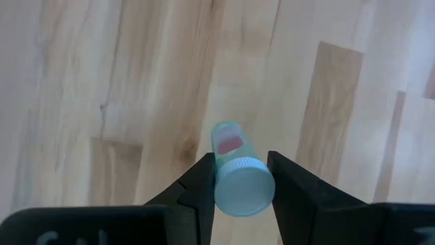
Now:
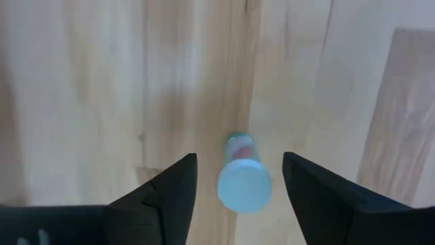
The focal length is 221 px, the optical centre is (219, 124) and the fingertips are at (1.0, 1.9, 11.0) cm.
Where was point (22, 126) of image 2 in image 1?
out of view
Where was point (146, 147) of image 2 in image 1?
[105, 117]
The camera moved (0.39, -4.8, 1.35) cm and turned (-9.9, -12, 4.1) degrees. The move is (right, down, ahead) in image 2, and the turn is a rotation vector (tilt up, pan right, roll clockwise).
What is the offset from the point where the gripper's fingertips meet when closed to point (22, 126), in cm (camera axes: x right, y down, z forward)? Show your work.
In image 1: out of view, so can't triangulate
Depth by eye ≈ 16.7 cm
Right of the camera ≈ -15.2 cm
Down from the camera ≈ 0.1 cm
Offset = (right, down, depth) - fingertips = (-15.2, 0.1, 16.7) - (1.0, 1.9, 11.0) = (-16.2, -1.8, 5.7) cm
Is that point where the fingertips would close? no
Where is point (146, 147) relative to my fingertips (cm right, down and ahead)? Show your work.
In image 1: (105, 117)
Lens distortion: small
With the camera's turn undone = (105, 117) rotated by (9.9, 12, -4.1) degrees = (156, 86)
Parallax in y = 86 - 147 = -61 px
Pixels from centre = 86 - 124 = -38 px
Depth = (focal length * move down - pixels from centre * move ahead) / parallax = (221 * (-4.8) - (-38) * 1.35) / (-61) = (-1060.8 - (-51.3)) / (-61) = -1009.5 / (-61) = 16.5 cm
Right of the camera = (x - centre x) * depth / focal length = (146 - 219) * 16.5 / 221 = -5.5 cm
Down from the camera = (y - centre y) * depth / focal length = (147 - 124) * 16.5 / 221 = 1.7 cm
Offset = (right, down, depth) - fingertips = (-5.5, 1.7, 16.5) - (1.0, 1.9, 11.0) = (-6.5, -0.2, 5.5) cm
Is that point where the fingertips would close? no
